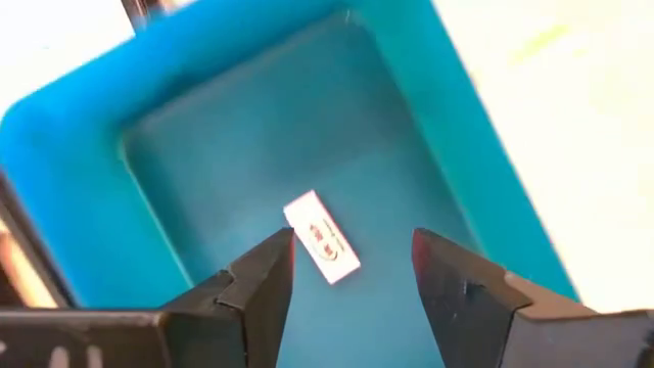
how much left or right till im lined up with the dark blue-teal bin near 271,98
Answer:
left 45 mm
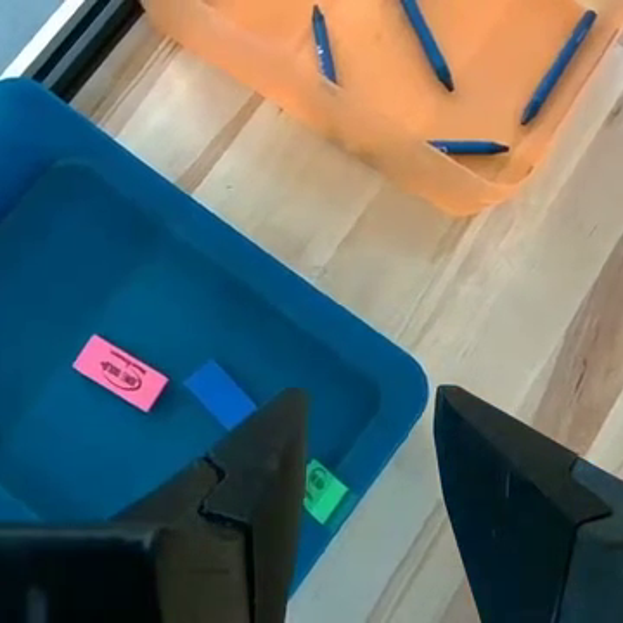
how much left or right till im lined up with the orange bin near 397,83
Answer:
right 30 mm
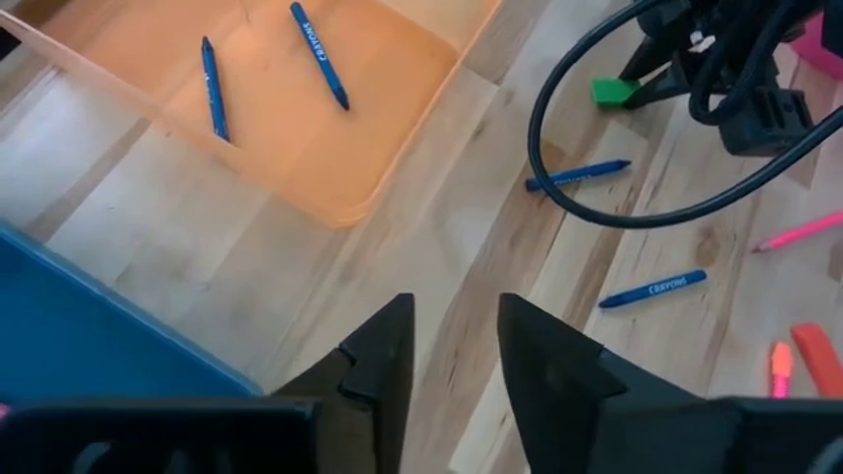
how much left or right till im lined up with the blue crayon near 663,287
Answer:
right 158 mm
